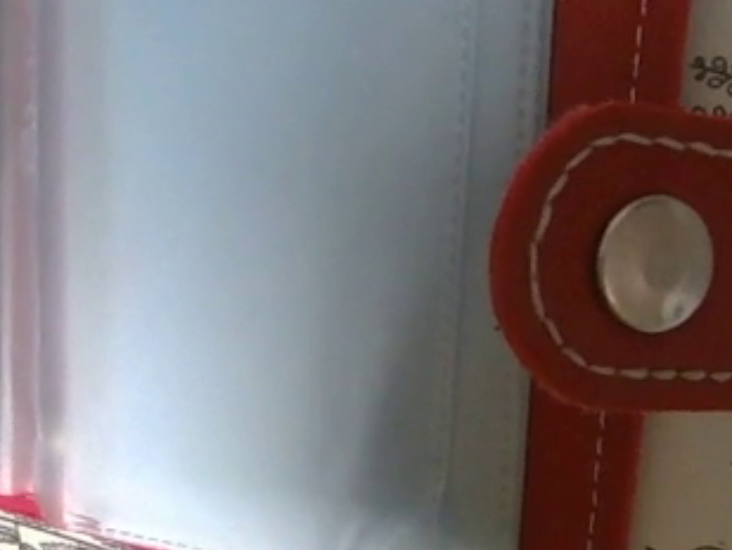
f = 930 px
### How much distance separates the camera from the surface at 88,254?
Roughly 4.7 inches.

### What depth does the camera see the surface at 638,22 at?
Estimated at 3.6 inches.

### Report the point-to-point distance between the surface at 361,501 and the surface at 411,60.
Straight line: 2.0 inches.

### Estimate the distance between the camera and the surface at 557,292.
I'd say 2.6 inches.

